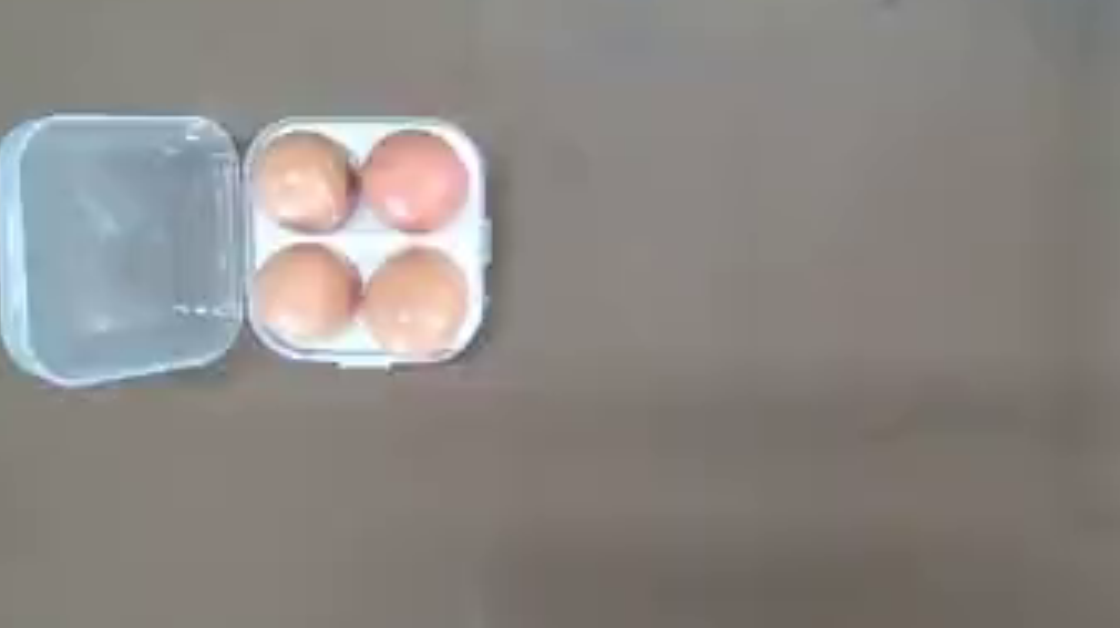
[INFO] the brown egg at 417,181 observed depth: 0.52 meters
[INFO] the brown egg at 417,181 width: 0.04 meters
